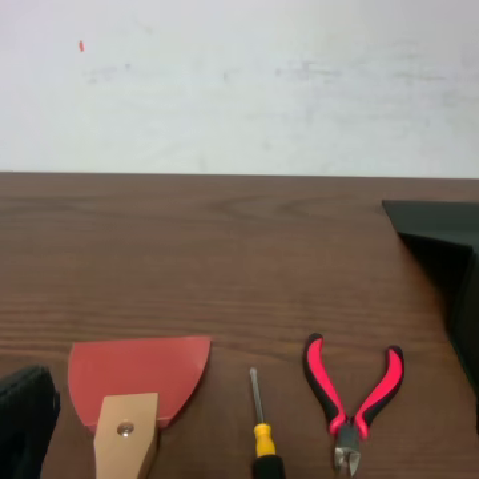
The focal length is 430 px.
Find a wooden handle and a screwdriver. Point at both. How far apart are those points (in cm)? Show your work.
Wooden handle: pixel (125, 433), depth ≈ 25.5 cm
Screwdriver: pixel (268, 459), depth ≈ 24.3 cm
Gap across the image ≈ 8.5 cm
Depth gap = 25.5 − 24.3 = 1.2 cm
Distance = √(gap across the image² + depth gap²) = √(8.5² + 1.2²) = 8.6 cm
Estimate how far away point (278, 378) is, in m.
0.311
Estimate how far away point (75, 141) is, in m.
0.634
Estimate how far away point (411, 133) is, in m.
0.638
